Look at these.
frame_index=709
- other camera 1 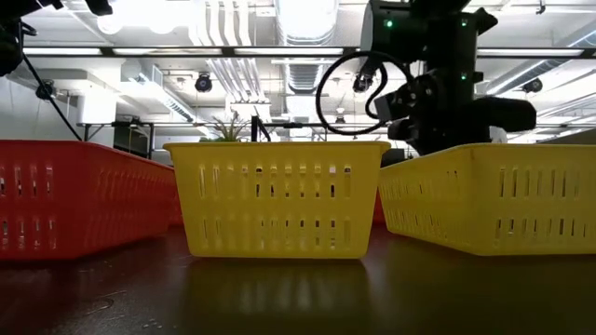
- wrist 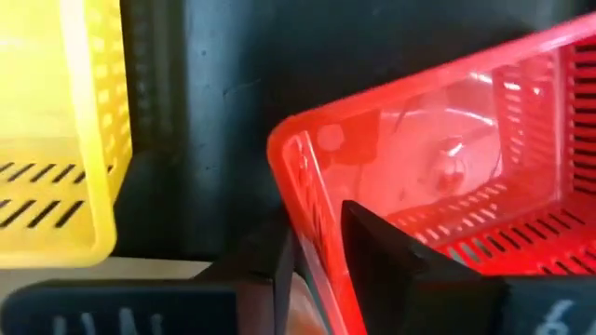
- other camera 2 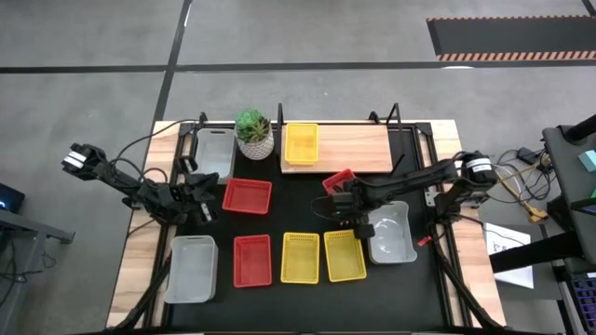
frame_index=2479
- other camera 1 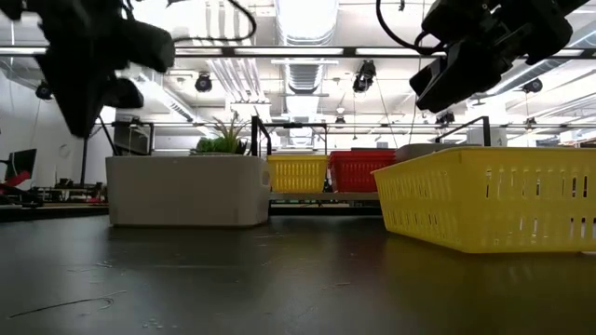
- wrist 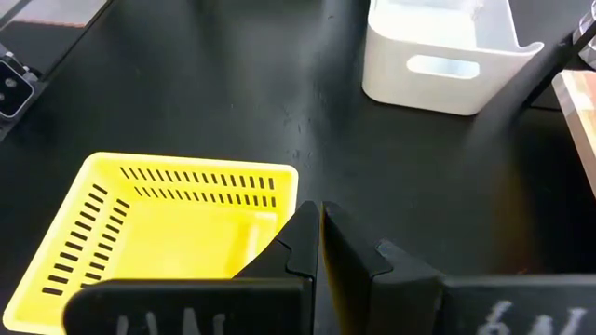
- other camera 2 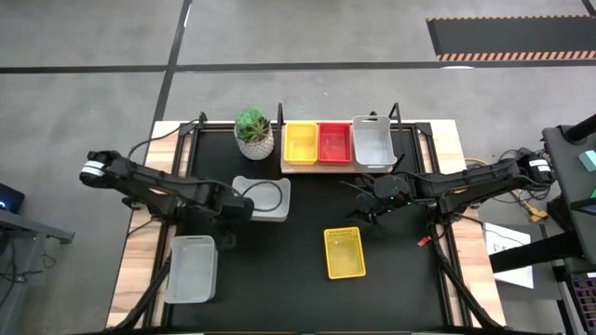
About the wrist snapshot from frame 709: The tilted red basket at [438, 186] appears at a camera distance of fourteen centimetres.
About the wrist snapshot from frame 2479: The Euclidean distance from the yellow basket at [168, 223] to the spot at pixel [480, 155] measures twenty-eight centimetres.
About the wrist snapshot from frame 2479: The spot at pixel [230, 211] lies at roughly twenty-five centimetres from the camera.
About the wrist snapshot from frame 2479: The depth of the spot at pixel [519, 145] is twenty-eight centimetres.
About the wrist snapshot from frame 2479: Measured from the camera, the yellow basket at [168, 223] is twenty-four centimetres away.
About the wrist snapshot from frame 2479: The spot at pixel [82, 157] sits twenty-eight centimetres from the camera.
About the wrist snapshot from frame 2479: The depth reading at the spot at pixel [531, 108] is thirty centimetres.
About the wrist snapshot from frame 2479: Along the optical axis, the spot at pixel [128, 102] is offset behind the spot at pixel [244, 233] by eight centimetres.
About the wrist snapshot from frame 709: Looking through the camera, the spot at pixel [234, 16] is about twelve centimetres away.
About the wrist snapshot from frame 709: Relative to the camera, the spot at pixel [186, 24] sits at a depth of twelve centimetres.
